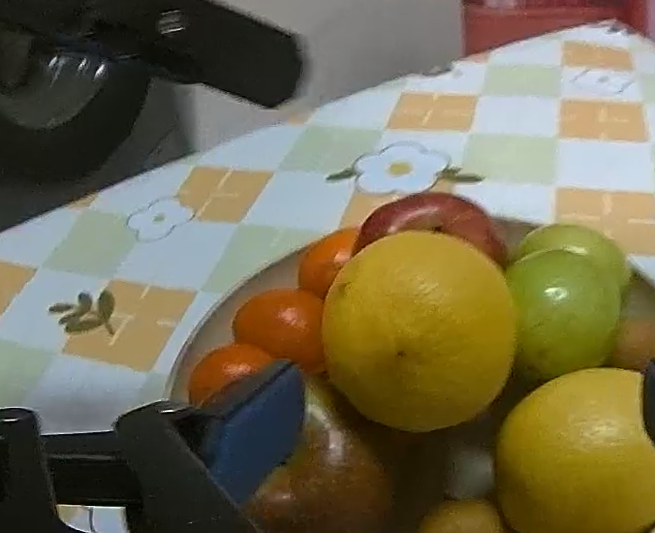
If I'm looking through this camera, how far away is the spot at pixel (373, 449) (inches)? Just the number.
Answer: 7.9
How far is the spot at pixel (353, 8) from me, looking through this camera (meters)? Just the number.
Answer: 1.148
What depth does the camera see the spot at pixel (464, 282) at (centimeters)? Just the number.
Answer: 18.7
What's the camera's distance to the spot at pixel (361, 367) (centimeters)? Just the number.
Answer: 18.7
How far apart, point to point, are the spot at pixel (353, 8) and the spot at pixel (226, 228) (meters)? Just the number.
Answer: 0.859
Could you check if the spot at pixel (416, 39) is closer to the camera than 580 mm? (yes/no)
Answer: no
